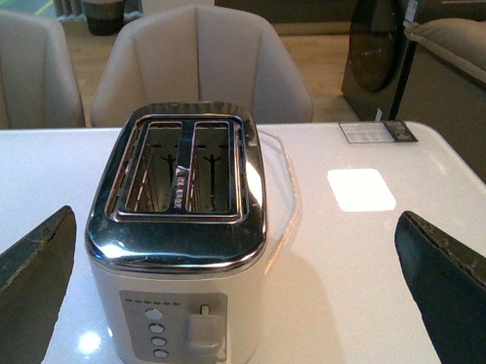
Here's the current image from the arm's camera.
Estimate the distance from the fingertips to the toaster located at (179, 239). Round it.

Around 20cm, I'd say.

